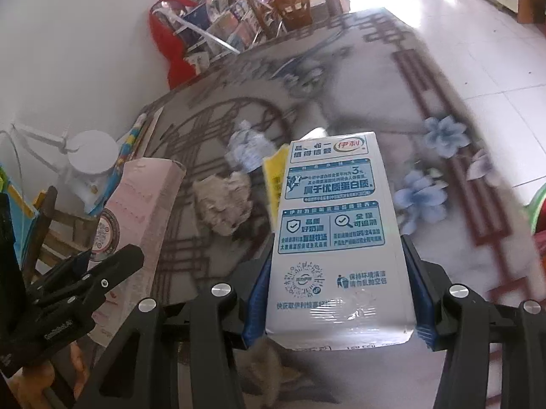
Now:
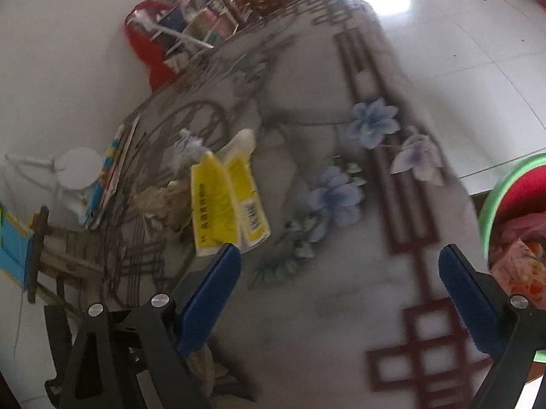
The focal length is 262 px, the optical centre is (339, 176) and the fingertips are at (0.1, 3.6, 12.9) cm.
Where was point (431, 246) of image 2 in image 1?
[507, 238]
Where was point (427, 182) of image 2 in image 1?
[497, 187]
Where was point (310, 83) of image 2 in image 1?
[377, 94]
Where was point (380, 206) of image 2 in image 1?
[462, 206]
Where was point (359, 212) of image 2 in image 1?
[444, 211]
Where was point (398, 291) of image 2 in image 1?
[484, 276]
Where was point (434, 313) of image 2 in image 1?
[514, 291]
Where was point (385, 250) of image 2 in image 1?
[470, 242]
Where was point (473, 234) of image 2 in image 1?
[529, 234]
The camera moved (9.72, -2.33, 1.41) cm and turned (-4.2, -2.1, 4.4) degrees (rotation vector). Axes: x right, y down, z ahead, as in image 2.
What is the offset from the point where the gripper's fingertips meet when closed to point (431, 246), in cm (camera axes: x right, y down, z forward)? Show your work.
Same point in image 1: (507, 238)
Lens distortion: too large to triangulate
Depth by eye ≈ 18.7 cm
Right of the camera ≈ 7.1 cm
Down from the camera ≈ 5.4 cm
Offset = (right, down, depth) - fingertips = (7.1, 5.4, 18.7) - (0.1, 3.6, 12.9) = (7.0, 1.8, 5.8) cm
Between the fingers? no
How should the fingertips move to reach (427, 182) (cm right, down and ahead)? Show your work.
Same point in image 1: (497, 187)
Lens distortion: too large to triangulate
Depth by eye ≈ 21.4 cm
Right of the camera ≈ 7.5 cm
Down from the camera ≈ 0.5 cm
Offset = (right, down, depth) - fingertips = (7.5, 0.5, 21.4) - (0.1, 3.6, 12.9) = (7.4, -3.1, 8.5) cm
Between the fingers? no
